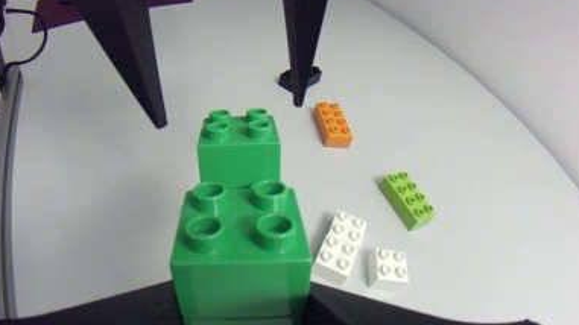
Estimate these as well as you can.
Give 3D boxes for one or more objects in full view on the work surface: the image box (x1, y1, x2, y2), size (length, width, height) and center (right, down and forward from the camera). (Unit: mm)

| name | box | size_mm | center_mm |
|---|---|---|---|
| white toy brick | [368, 249, 409, 290] | [33, 32, 22] | [88, 96, 291] |
| lime green toy brick | [380, 172, 435, 231] | [64, 32, 22] | [127, 41, 358] |

